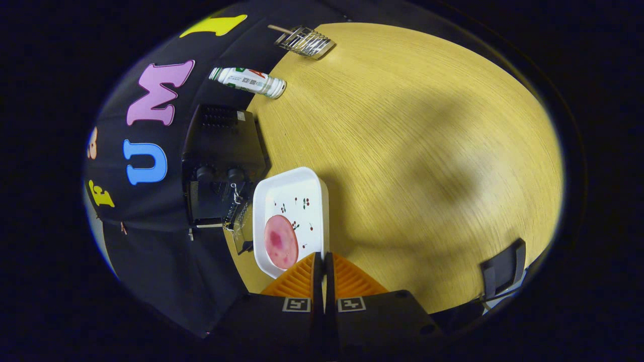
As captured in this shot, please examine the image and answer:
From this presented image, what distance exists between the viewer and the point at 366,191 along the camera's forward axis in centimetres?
19.3

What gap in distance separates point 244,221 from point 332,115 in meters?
0.418

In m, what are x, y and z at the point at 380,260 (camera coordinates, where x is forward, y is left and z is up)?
(0.177, -0.067, -0.102)

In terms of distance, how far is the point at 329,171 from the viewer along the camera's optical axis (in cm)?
23.1

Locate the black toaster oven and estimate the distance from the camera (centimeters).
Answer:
[224, 145], 27.3 centimeters

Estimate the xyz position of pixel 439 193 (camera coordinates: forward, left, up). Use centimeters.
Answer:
(13.5, -11.2, -0.6)

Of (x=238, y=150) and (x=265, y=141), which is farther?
(x=265, y=141)

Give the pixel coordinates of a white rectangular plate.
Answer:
(297, 191)

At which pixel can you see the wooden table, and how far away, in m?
(412,151), 0.153 m

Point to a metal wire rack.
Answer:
(306,41)

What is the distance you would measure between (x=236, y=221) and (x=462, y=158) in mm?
601

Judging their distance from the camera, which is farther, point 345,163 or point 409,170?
point 345,163

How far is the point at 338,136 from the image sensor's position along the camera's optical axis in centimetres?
21.9

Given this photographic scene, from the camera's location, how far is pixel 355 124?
200 millimetres

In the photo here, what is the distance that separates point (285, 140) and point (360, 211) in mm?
216

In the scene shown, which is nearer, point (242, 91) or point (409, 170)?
point (409, 170)

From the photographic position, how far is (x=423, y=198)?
147 millimetres

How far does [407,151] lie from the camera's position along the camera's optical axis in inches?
6.19

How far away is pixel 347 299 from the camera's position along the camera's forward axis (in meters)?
0.065

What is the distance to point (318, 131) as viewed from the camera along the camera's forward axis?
0.803 ft

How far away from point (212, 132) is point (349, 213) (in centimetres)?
32.2
